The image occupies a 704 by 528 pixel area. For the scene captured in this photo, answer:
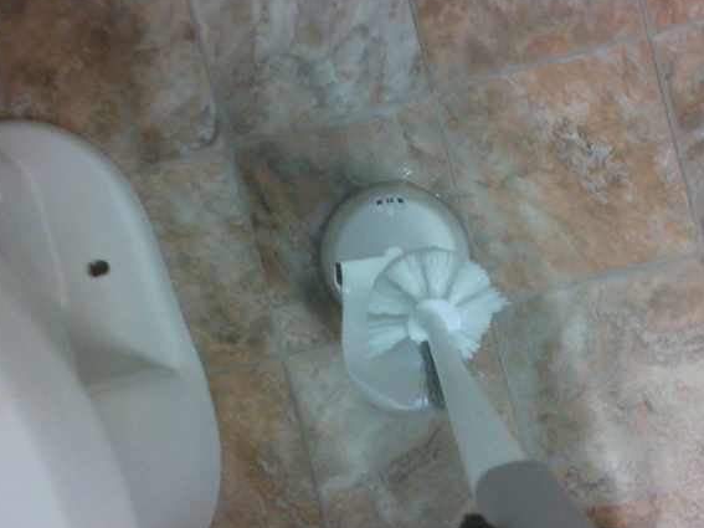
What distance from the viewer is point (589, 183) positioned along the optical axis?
2.254 ft

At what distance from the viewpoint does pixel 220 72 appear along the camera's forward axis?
0.701 metres

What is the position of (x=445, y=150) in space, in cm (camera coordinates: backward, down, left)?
(-69.3, -10.4, -8.6)

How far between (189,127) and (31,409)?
0.403 metres

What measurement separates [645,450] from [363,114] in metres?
0.401

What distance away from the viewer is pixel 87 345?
2.291 feet

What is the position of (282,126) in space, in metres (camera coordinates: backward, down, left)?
(-0.701, -0.129, 0.065)

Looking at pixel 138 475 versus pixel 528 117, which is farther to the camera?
pixel 528 117

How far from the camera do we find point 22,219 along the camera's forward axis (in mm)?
683

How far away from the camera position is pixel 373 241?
518 mm

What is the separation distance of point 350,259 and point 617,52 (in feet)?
1.122

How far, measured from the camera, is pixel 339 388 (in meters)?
0.710

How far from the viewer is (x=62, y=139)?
69.6 cm

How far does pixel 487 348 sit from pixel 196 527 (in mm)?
310

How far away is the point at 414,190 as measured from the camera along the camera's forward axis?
680 mm

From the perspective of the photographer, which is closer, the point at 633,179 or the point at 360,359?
the point at 360,359

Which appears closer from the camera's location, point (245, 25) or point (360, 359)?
point (360, 359)

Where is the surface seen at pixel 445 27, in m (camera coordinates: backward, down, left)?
(-0.687, -0.215, -0.085)

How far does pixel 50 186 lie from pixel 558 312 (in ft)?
1.573

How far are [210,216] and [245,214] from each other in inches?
1.30

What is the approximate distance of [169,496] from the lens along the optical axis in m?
0.633
